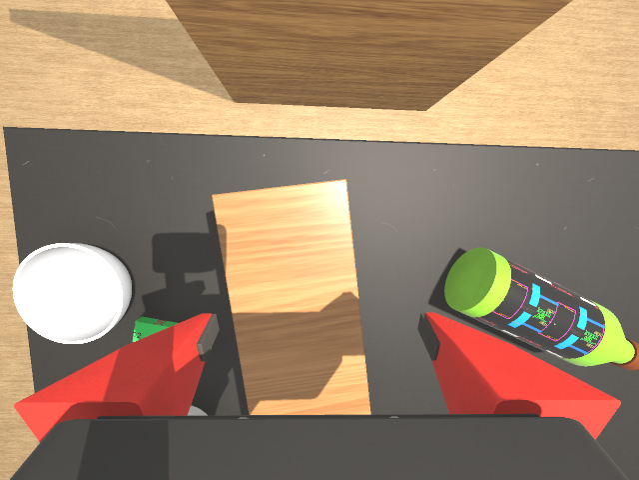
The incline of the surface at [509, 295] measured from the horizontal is 3°.
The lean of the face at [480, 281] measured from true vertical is 0°.
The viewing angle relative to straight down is 8°.
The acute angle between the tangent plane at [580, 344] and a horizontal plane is 18°.
